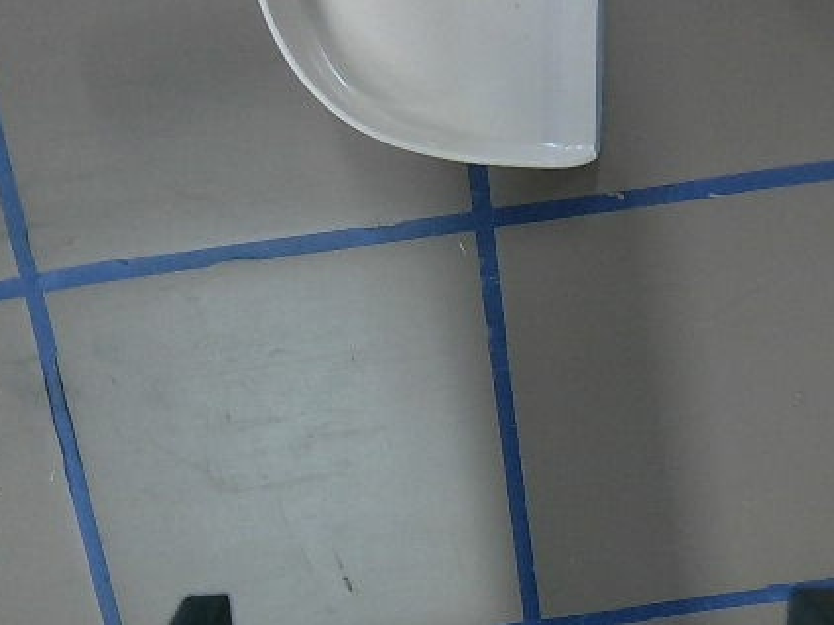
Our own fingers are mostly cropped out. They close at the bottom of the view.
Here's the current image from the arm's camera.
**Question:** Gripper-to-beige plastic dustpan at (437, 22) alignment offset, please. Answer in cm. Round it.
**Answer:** Left by 2 cm; up by 15 cm.

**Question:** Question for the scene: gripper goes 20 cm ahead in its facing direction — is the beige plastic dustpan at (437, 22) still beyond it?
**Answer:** Yes.

